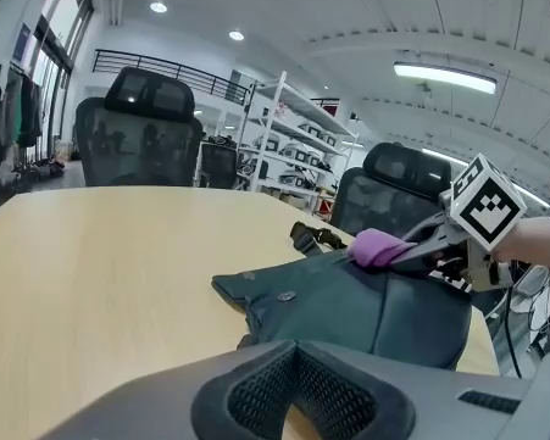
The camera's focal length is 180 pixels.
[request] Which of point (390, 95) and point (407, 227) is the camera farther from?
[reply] point (390, 95)
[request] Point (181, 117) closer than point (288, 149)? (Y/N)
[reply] Y
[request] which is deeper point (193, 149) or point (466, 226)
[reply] Point (193, 149) is further.
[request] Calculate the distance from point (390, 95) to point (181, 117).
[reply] approx 399.7 centimetres
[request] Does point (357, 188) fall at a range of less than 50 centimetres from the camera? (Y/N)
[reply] N
